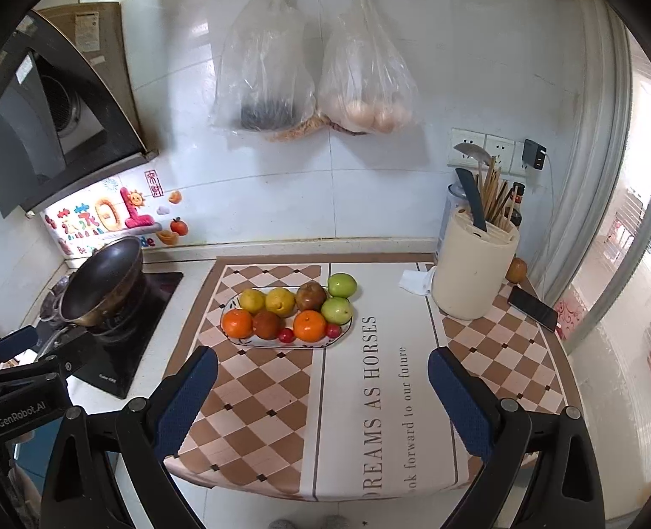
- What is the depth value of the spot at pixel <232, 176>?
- 57.4 cm
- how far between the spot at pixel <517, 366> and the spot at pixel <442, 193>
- 43.1 cm
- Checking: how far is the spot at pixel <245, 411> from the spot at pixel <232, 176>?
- 50.7 cm
